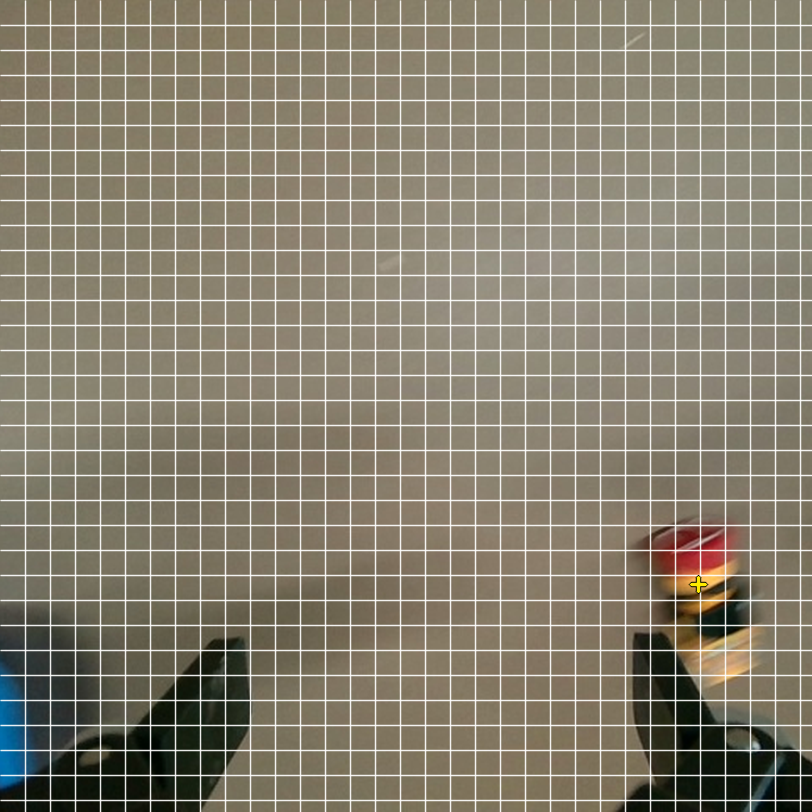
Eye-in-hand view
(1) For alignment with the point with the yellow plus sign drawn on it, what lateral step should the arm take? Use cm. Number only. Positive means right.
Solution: +12.0
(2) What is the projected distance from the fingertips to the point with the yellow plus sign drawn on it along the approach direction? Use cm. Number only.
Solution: 15.9
